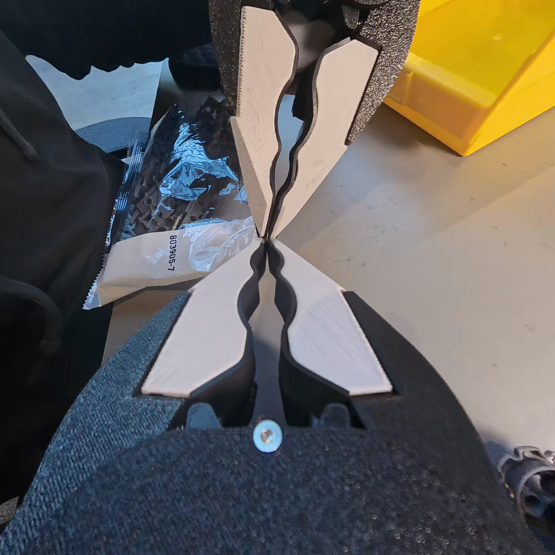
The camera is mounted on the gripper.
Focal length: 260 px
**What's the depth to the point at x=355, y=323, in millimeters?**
84 millimeters

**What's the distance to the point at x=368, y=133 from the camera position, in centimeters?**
23.1 centimeters

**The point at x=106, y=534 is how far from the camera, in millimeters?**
41 millimeters

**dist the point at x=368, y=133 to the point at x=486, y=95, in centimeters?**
8.8 centimeters

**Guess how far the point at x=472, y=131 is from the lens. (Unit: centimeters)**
17.0 centimeters

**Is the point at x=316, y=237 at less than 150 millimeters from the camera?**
Nope

